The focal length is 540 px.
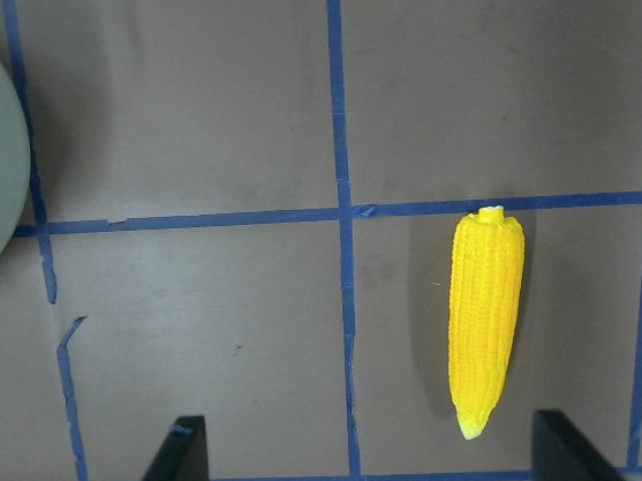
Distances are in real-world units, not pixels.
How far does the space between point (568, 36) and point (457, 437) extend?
1.080 ft

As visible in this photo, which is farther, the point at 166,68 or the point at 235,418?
the point at 235,418

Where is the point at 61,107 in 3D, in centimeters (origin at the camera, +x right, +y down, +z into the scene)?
(-19.8, -10.1, 40.9)

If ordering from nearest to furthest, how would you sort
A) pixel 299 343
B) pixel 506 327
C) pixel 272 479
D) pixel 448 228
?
pixel 506 327 < pixel 448 228 < pixel 299 343 < pixel 272 479

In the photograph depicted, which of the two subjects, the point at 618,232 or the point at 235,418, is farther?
the point at 235,418

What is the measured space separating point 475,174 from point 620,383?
214mm

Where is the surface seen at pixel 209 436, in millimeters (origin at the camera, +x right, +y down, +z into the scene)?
(-96, 169, 465)

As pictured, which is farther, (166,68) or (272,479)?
(272,479)

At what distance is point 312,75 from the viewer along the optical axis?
39.6cm

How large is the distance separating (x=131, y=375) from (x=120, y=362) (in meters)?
0.015

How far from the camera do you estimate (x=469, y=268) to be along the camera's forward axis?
38.2 cm

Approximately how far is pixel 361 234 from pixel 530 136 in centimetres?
14.7

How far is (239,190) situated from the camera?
41.7cm

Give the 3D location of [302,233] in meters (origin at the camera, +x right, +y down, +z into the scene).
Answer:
(-0.015, -0.006, 0.422)

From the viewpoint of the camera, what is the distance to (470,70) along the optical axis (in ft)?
1.279

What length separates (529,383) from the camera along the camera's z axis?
1.448 ft

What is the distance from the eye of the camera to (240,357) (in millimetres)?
448

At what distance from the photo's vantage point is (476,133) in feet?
1.311

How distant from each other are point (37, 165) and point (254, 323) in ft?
0.692

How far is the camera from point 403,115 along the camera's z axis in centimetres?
39.9

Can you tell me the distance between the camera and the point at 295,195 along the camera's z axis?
0.416 m

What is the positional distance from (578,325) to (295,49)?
1.016ft

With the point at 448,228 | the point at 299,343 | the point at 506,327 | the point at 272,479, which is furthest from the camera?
the point at 272,479
